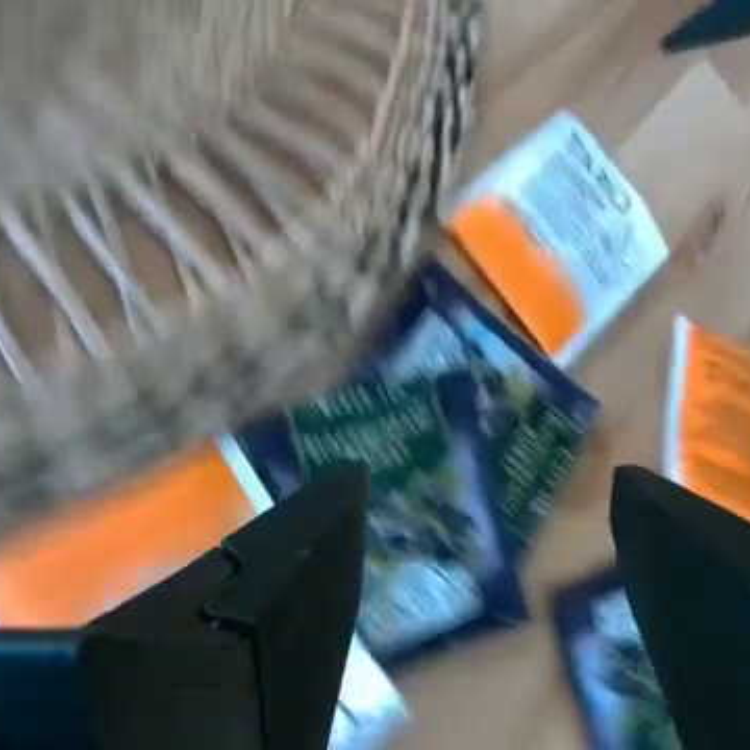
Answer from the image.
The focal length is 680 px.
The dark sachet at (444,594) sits 8.3 cm from the gripper's fingertips.
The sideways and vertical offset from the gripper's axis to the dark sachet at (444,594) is 1.0 cm left and 6.1 cm down.
